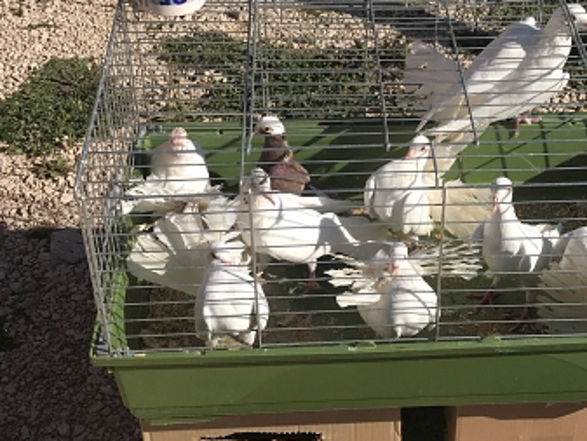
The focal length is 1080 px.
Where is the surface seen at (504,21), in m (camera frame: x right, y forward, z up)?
(1.16, 5.82, 1.09)

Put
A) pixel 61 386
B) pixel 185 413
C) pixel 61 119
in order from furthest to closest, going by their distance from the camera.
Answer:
pixel 61 119, pixel 61 386, pixel 185 413

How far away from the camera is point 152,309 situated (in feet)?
12.2

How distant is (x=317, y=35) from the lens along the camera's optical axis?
5587 mm

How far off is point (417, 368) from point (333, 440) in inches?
15.6

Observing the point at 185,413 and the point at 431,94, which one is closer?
the point at 185,413

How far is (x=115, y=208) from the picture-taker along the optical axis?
358 cm

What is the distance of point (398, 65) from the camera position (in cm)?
521

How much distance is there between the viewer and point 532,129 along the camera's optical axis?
4.00 meters

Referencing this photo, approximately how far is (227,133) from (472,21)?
224 centimetres

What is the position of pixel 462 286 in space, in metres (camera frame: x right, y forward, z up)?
(0.58, 3.67, -0.23)

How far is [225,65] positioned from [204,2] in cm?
123

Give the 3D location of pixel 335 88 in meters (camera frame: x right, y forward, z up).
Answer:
(0.19, 4.96, 0.61)

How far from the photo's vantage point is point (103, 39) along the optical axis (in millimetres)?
5736

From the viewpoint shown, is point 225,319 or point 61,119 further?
point 61,119

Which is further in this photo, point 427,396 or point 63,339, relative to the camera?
point 63,339

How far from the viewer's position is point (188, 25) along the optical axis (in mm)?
5464

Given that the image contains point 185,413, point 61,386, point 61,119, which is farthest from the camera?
point 61,119

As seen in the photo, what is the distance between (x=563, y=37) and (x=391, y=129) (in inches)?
28.2

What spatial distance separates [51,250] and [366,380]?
1.81 m

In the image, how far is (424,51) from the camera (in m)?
4.11

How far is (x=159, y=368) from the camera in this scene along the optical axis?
2.94 meters

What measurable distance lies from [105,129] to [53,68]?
1.63 m
